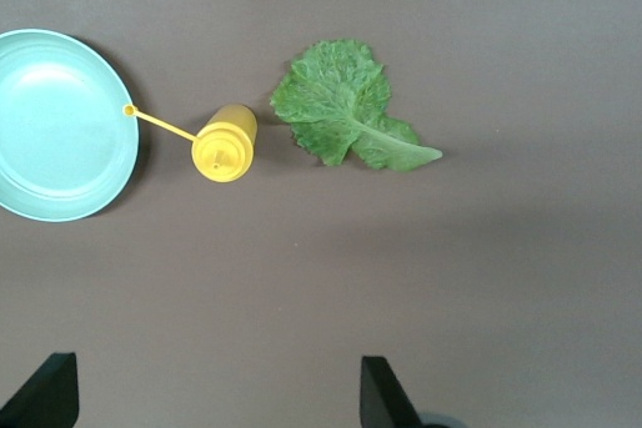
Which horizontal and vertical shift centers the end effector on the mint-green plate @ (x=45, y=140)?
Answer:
The end effector points straight at the mint-green plate after shifting 211 mm left and 73 mm up.
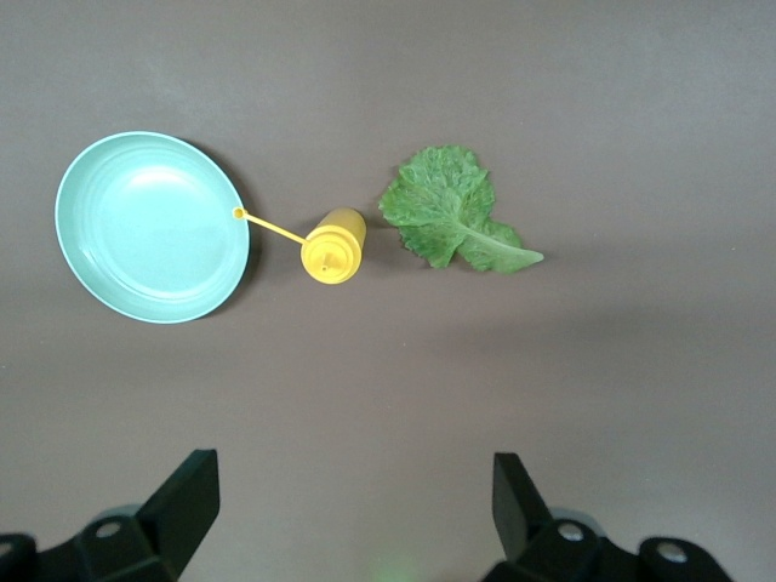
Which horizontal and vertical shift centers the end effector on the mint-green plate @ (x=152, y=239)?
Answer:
The end effector points straight at the mint-green plate after shifting 243 mm left and 77 mm up.
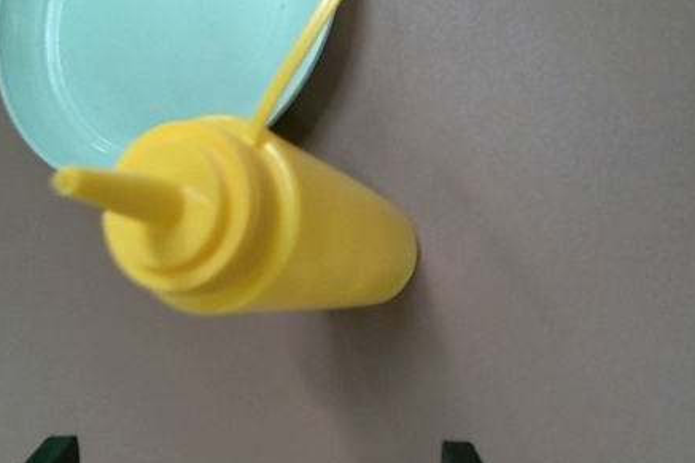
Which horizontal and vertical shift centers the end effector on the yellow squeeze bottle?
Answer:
The end effector points straight at the yellow squeeze bottle after shifting 6 mm left and 66 mm up.
